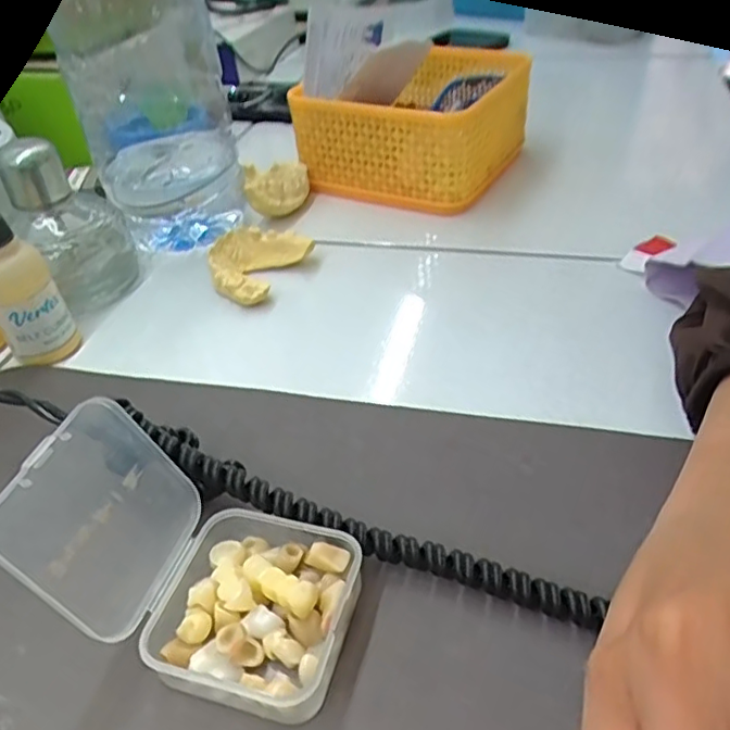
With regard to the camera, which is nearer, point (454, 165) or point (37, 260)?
point (37, 260)

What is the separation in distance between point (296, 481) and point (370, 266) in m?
0.157

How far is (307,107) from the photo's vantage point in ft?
1.329

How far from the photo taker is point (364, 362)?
1.267ft

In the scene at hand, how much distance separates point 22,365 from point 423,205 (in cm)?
24.9

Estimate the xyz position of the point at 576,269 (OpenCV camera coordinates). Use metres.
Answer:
(0.115, -0.052, 0.348)

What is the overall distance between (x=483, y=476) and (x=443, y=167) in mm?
218

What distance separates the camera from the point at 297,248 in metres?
0.365

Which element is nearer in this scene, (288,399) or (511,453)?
(511,453)

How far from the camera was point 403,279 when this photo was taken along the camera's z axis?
0.358 meters

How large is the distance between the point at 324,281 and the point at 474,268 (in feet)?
0.283

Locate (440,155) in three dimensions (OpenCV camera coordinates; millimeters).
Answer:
(45, -125, 382)

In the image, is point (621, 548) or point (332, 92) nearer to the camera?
point (621, 548)

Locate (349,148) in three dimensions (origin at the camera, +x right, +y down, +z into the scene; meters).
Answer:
(-0.010, -0.139, 0.412)

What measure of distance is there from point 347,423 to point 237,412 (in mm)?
50

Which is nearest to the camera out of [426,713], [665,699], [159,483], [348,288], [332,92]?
[665,699]

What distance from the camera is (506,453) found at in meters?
0.250

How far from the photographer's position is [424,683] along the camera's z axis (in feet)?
0.608

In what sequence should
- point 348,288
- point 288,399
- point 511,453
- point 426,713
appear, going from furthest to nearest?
1. point 348,288
2. point 288,399
3. point 511,453
4. point 426,713

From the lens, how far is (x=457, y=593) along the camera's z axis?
8.02 inches

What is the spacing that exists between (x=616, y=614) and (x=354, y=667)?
0.262 ft

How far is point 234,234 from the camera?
36.8 cm

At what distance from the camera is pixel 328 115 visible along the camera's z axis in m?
0.402
